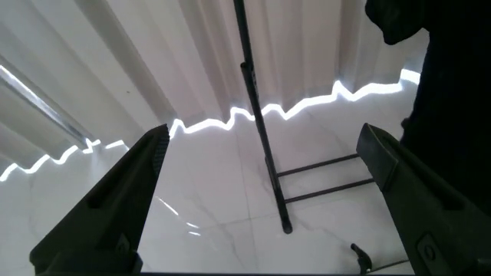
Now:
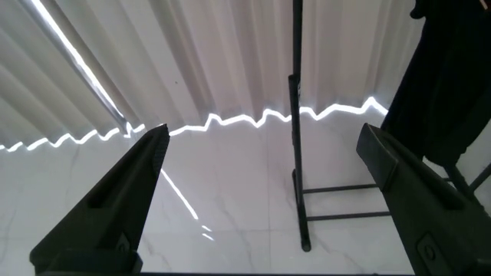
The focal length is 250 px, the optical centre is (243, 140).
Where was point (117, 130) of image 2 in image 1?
[75, 148]
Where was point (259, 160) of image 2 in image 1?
[230, 155]
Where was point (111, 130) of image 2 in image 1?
[67, 150]
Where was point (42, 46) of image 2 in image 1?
out of view
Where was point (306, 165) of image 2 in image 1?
[278, 153]
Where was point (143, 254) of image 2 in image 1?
hidden
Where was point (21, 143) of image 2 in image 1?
out of view
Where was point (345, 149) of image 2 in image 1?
[314, 131]
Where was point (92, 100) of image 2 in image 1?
[37, 119]
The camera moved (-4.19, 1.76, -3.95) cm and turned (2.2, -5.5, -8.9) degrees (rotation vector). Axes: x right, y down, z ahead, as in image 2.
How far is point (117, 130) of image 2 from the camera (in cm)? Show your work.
Match in image 1: (75, 148)
Lens distortion: small
With the camera's turn undone = (75, 148) rotated by (-2.2, 5.5, 8.9) degrees = (108, 134)
Parallax in x = 108 − 117 = -9 px, too small to triangulate
Estimated depth ≈ 153.8 cm
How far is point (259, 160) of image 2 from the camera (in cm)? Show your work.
Match in image 1: (230, 155)
Lens distortion: small
With the camera's turn undone = (230, 155) rotated by (-2.2, 5.5, 8.9) degrees = (251, 164)
Parallax in x = 251 − 259 = -8 px, too small to triangulate
Estimated depth ≈ 128.9 cm
